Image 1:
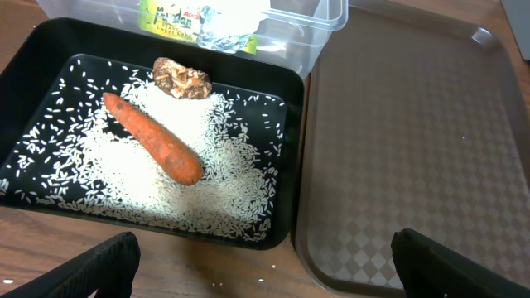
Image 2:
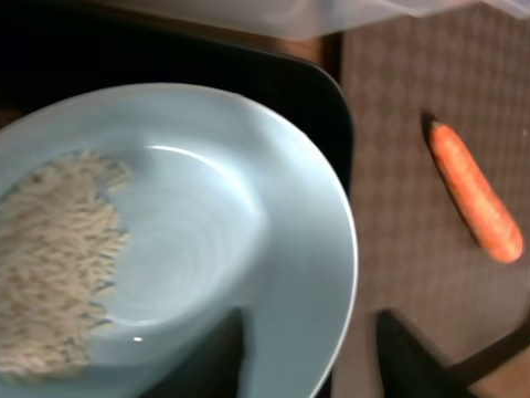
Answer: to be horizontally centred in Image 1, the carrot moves right.
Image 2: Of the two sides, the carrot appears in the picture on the right.
